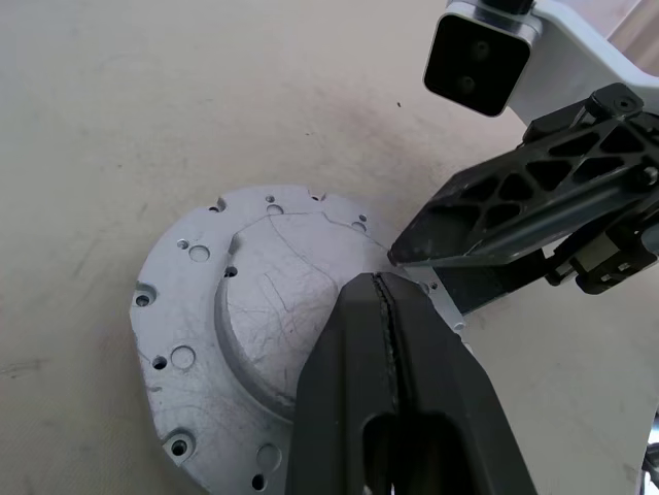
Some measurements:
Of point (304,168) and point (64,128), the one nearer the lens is point (64,128).
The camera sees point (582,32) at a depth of 0.144m.
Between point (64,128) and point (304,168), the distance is 0.094m.
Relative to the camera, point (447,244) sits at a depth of 0.102m.
